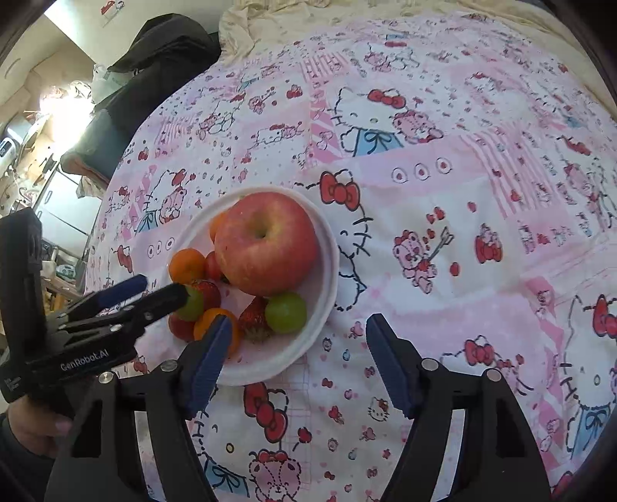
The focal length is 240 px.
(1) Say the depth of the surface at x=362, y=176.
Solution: 20.2 centimetres
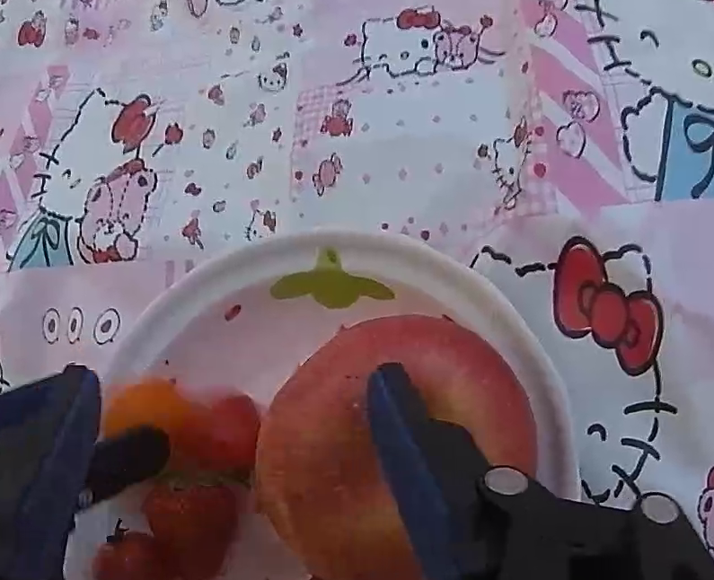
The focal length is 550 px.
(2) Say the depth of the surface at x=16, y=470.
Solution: 7.1 centimetres
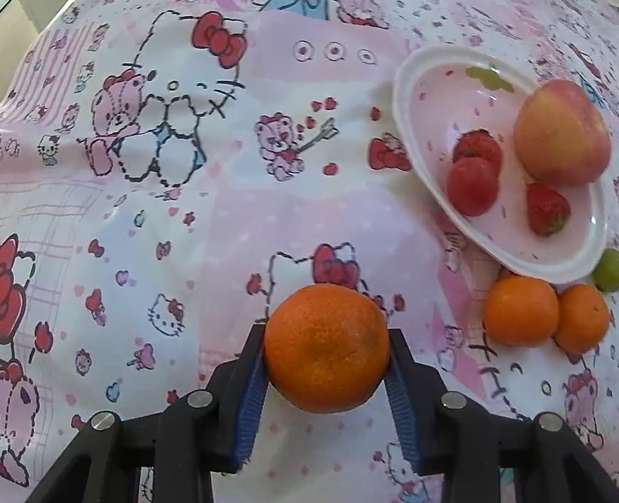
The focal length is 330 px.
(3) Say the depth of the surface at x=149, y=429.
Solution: 6.9 centimetres
